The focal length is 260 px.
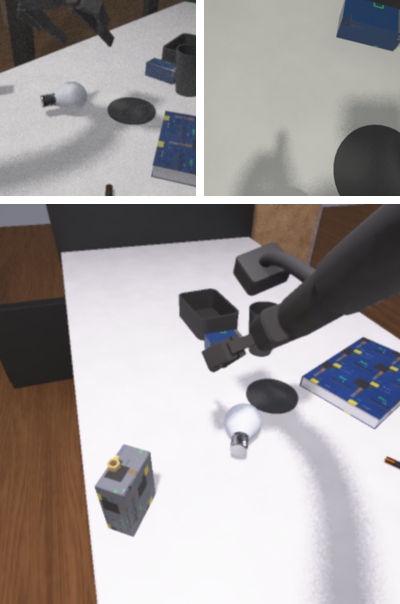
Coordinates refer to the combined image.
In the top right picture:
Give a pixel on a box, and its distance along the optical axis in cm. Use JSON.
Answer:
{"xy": [371, 23], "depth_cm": 28.0}

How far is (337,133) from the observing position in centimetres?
25.9

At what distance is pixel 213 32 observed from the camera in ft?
0.971

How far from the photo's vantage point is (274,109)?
26.4 cm

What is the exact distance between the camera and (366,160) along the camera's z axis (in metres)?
0.246

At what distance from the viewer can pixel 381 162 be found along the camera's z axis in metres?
0.246

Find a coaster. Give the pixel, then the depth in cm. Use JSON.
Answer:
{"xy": [378, 174], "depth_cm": 24.1}

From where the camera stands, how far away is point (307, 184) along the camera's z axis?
0.775 feet

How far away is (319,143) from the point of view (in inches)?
9.98
